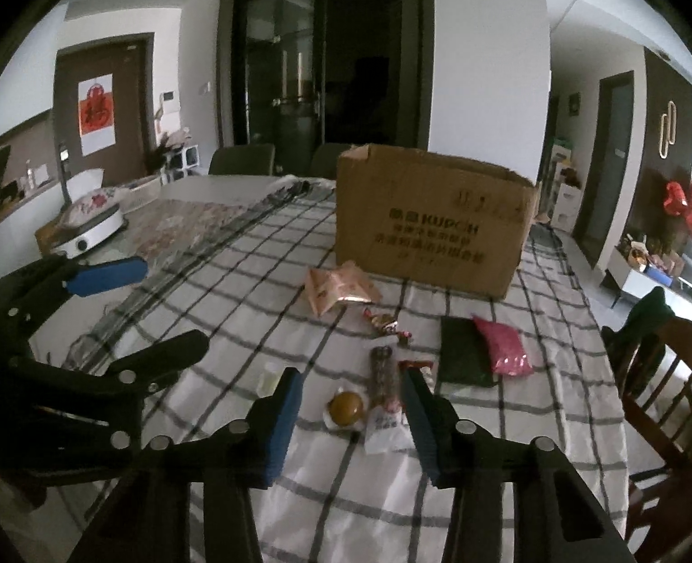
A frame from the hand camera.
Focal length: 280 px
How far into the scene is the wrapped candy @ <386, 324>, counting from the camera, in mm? Estimated at 262 mm.
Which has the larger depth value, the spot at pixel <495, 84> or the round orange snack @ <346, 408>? Farther: the spot at pixel <495, 84>
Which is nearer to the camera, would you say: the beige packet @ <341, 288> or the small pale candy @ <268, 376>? The small pale candy sits closer.
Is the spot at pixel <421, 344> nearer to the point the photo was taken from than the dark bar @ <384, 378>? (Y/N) N.
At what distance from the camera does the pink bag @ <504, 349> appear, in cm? 22 cm, roughly.
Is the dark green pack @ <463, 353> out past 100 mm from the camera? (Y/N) Y.
